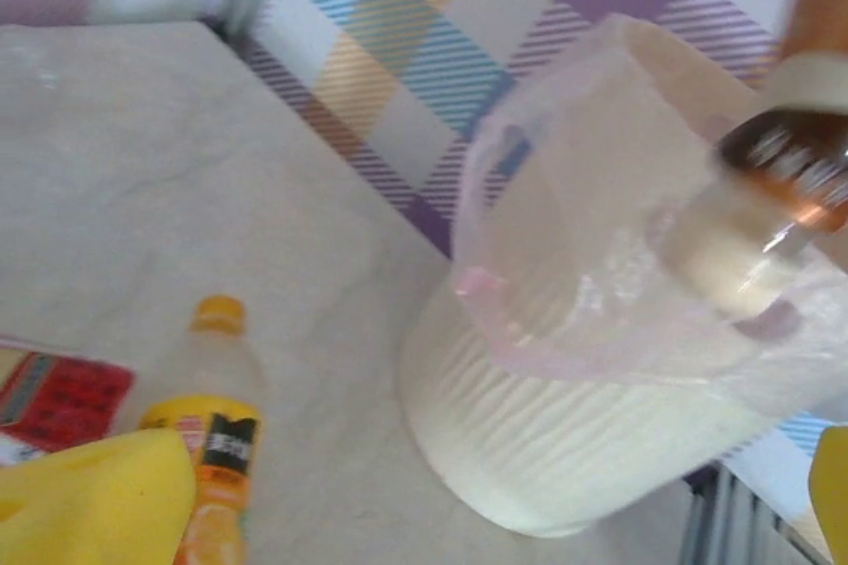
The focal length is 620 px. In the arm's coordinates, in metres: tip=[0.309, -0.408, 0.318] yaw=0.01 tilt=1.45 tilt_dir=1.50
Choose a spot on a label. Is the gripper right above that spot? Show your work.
Label: at (218, 426)
Where the gripper would land: below the image
Error right in the image ≈ -0.022 m
Error up in the image ≈ 0.145 m
Image right, in the arm's axes = (cos(yaw), sin(yaw)) = (cos(0.01), sin(0.01)) = (1.000, 0.010)
Image up, in the arm's axes = (-sin(yaw), cos(yaw)) = (-0.010, 1.000)
Move = error right · image right + error up · image up = -0.022 · (1.000, 0.010) + 0.145 · (-0.010, 1.000) = (-0.023, 0.145) m
Goal = tip + move = (0.309, -0.408) + (-0.023, 0.145) = (0.286, -0.263) m
Length of the move = √((-0.023)² + 0.145²) = 0.147 m
Lined up (within 0.02 m)? 0.147 ≥ 0.02, so no
